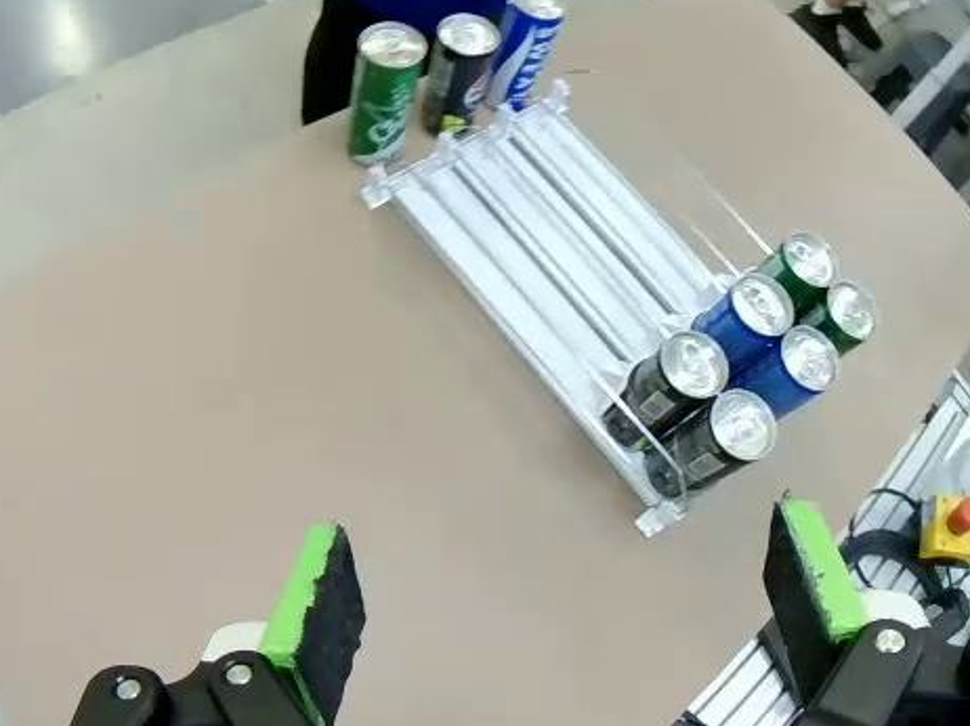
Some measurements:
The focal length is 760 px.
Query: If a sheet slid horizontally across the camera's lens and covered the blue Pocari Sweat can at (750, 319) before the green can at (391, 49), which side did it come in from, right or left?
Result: Right.
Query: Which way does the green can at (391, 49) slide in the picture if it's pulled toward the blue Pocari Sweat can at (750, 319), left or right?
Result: Right.
